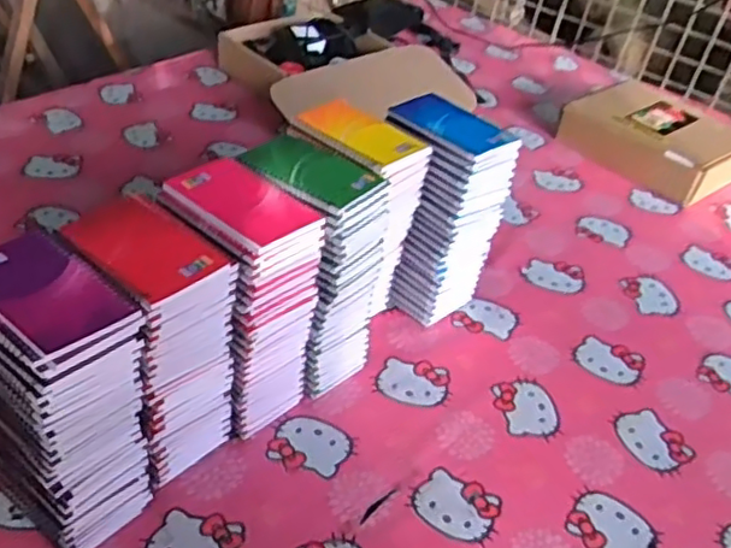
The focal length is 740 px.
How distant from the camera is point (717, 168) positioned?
127.0 cm

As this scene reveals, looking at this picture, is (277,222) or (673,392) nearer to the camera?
(277,222)

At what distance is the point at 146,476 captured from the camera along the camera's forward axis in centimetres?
67.0

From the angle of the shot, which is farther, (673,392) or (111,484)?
(673,392)

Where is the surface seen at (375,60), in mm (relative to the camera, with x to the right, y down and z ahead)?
(14, -395, 1421)

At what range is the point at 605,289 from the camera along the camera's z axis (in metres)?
1.08

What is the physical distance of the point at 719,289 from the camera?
114.8 centimetres

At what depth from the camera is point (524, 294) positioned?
41.14 inches

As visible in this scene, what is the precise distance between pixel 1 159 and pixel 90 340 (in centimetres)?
74.7

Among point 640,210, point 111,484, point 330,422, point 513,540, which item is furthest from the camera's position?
point 640,210

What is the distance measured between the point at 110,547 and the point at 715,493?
2.072 ft

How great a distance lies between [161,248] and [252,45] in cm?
94.7

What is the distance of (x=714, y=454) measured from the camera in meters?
0.86

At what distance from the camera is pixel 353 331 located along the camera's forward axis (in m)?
0.83

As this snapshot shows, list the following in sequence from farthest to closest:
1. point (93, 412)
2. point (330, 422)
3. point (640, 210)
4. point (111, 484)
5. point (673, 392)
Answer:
1. point (640, 210)
2. point (673, 392)
3. point (330, 422)
4. point (111, 484)
5. point (93, 412)

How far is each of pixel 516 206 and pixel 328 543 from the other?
705mm

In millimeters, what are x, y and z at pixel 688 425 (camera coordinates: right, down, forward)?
(376, 180, 897)

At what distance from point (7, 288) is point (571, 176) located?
1.03m

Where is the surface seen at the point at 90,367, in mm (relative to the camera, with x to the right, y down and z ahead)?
(-204, 70, 533)

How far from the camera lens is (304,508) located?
712 mm

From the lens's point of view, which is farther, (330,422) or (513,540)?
(330,422)

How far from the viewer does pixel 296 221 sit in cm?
65.4

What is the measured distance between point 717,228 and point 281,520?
92.4cm
